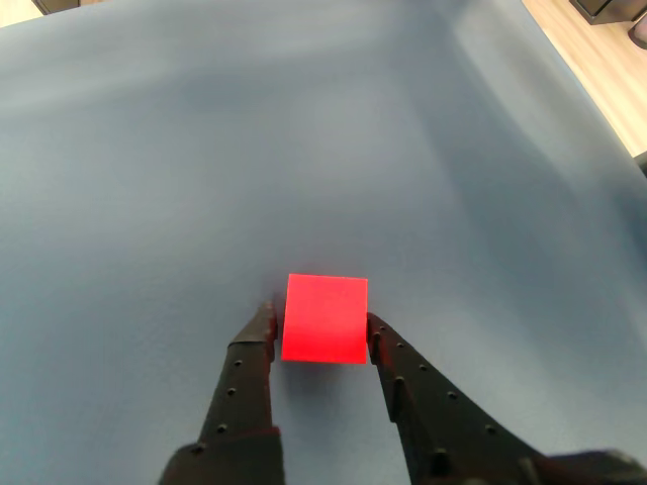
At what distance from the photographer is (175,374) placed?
13.3 cm

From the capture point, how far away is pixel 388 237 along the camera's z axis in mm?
162

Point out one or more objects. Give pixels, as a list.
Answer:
- red cube (324,318)

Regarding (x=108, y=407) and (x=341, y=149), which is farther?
(x=341, y=149)

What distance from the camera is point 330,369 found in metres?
0.14

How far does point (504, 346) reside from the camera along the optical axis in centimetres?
14.6

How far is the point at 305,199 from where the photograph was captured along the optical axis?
0.17 meters

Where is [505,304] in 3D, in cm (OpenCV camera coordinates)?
(11.7, 3.8, 15.3)

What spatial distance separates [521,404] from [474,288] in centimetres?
6.6

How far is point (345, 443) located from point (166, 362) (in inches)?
4.06

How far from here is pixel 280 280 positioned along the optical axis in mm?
150

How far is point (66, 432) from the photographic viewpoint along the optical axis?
0.400 ft

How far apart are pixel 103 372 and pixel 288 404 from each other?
10.0cm

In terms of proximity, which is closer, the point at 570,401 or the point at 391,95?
the point at 570,401

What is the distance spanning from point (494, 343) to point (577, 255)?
0.288 feet

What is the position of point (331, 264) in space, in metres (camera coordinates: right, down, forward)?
(0.009, 0.014, 0.155)

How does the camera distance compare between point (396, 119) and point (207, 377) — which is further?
point (396, 119)

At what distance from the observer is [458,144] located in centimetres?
18.4
